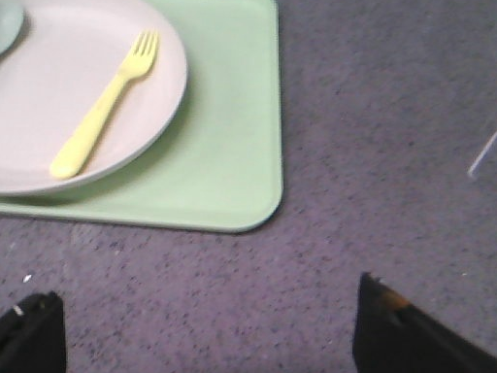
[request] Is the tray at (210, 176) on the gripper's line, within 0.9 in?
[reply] No.
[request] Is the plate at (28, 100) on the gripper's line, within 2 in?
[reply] No.
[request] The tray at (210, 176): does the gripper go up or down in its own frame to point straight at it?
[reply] down
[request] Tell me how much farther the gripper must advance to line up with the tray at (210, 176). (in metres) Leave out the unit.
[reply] 0.224
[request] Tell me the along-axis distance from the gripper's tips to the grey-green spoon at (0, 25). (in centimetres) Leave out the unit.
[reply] 33.4
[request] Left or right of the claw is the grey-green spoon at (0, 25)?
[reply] left
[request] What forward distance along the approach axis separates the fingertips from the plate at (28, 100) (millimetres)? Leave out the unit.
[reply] 282
